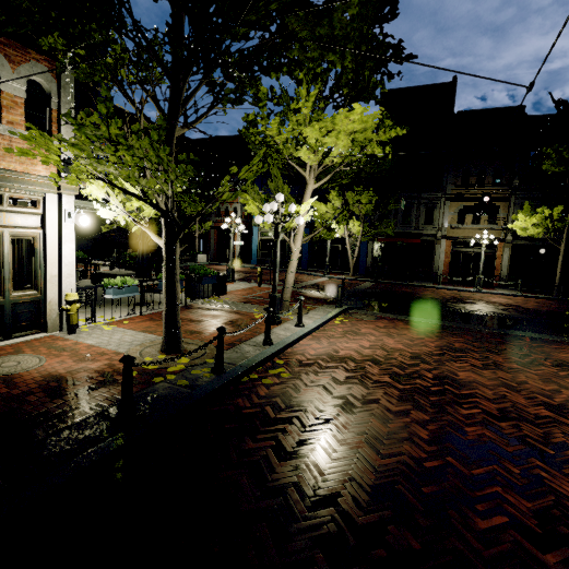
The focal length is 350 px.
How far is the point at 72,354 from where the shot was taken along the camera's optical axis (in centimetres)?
680

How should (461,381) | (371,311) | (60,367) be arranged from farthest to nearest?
(371,311) > (461,381) > (60,367)

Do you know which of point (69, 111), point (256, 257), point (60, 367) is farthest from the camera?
point (256, 257)

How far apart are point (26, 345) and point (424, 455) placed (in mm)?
7590

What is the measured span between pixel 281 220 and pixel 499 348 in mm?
6790

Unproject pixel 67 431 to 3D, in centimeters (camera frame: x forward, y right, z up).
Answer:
(418, -260, -176)

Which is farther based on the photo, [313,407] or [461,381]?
[461,381]

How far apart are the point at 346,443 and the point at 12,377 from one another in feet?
17.5

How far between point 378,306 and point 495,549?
11934mm

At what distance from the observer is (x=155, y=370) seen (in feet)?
20.5

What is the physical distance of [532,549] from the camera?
124 inches

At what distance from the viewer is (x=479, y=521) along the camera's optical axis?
343 centimetres

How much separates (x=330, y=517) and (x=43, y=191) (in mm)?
8173

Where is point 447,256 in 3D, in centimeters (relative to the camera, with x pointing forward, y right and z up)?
(2609, 1206, 212)

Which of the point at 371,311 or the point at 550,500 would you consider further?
the point at 371,311

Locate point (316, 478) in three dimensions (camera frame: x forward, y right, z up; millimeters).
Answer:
(3869, 345, -2112)

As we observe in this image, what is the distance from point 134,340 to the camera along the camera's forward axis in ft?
25.7

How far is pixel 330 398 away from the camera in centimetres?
587

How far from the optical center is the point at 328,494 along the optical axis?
3653 millimetres

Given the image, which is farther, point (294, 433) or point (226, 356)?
point (226, 356)

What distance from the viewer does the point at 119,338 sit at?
26.0 feet

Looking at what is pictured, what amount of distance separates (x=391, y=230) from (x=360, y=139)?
16.3 metres

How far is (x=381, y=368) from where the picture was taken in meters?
7.41
